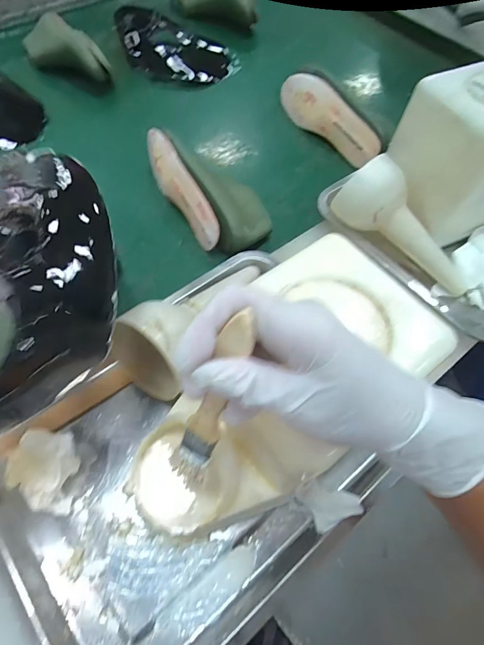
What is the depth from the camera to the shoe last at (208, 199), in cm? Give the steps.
Edge pixels: (152, 127), (243, 251)
Physical size across the line of sight ≈ 23.3 cm
Size in pixels = √((243 - 152)² + (251 - 127)²) = 154 px
Focal length ≈ 370 px
Depth = focal length · physical size / size in pixels = 370 · 23.3 / 154 = 56.0 cm
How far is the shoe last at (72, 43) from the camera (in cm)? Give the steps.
Edge pixels: (33, 28), (110, 82)
Physical size across the line of sight ≈ 18.0 cm
Size in pixels = √((110 - 33)² + (82 - 28)²) = 94 px
Depth = focal length · physical size / size in pixels = 370 · 18.0 / 94 = 70.9 cm
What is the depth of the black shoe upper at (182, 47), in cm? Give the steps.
Edge pixels: (113, 14), (232, 73)
Physical size across the line of sight ≈ 26.6 cm
Size in pixels = √((232 - 113)² + (73 - 14)²) = 133 px
Depth = focal length · physical size / size in pixels = 370 · 26.6 / 133 = 74.0 cm
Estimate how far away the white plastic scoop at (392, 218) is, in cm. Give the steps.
Edge pixels: (351, 175), (466, 290)
Physical size across the line of sight ≈ 20.5 cm
Size in pixels = √((466 - 351)² + (290 - 175)²) = 163 px
Depth = focal length · physical size / size in pixels = 370 · 20.5 / 163 = 46.5 cm
